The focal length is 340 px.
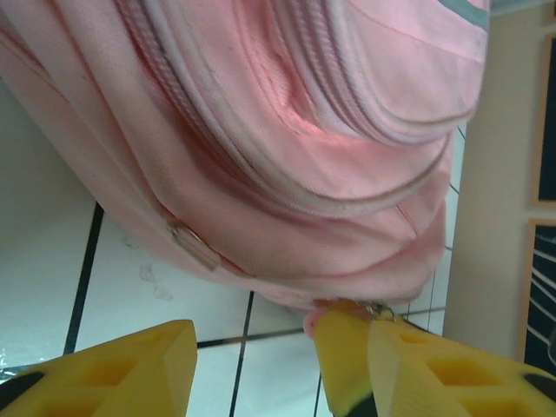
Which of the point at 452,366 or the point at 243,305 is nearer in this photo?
the point at 452,366

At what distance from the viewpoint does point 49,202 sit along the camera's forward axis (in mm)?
124

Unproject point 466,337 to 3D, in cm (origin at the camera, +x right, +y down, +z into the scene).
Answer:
(34.5, 23.1, 62.0)

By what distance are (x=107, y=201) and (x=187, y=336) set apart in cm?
6.9

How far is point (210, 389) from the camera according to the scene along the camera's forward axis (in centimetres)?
18.9

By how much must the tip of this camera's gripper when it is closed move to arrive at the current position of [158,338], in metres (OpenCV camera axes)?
(-0.029, -0.004, -0.014)

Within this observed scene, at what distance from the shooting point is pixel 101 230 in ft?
0.46

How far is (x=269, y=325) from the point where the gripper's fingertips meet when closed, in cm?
13.8

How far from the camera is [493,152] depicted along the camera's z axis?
642 millimetres

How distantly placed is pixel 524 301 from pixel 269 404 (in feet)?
1.81

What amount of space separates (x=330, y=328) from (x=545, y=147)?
65.9cm

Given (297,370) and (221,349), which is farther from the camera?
(297,370)

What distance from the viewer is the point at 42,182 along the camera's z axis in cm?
12.2

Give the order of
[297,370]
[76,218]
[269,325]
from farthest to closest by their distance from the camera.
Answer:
[297,370], [269,325], [76,218]

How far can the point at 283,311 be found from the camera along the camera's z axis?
0.24m

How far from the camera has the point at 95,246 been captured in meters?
0.14

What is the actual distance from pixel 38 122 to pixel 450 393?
0.449 feet

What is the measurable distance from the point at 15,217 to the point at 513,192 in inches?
28.26

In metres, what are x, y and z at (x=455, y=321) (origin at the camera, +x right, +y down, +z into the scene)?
(0.332, 0.205, 0.631)

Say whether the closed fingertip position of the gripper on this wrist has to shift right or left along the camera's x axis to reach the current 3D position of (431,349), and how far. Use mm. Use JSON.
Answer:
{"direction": "right", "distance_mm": 32}

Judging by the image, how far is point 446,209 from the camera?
1.841ft

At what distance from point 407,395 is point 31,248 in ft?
0.42

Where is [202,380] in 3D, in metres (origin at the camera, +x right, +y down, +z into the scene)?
(-0.040, 0.092, 0.185)

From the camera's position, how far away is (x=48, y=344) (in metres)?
0.13

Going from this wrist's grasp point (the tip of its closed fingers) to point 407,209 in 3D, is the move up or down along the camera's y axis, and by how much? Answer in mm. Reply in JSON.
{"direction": "up", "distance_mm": 34}

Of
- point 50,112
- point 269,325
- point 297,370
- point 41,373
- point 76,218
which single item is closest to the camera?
point 41,373

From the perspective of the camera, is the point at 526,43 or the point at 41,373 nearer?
the point at 41,373
